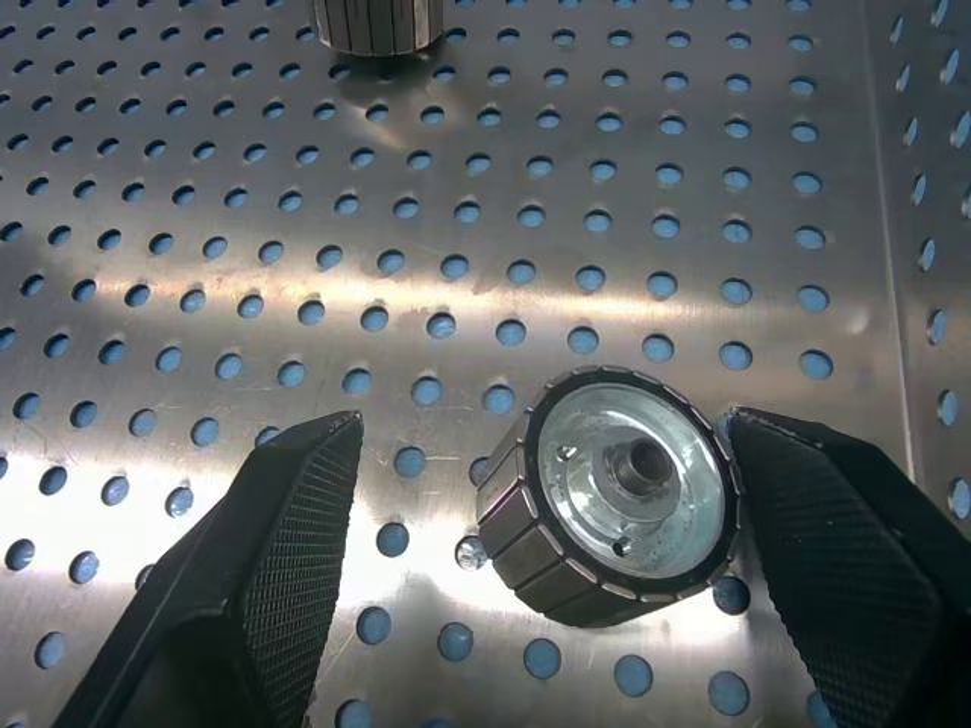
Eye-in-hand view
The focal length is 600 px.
Estimate the metal roller at column 615, row 493's real width, not how big it looks in the image. [centimeters] Digits only.
4.2
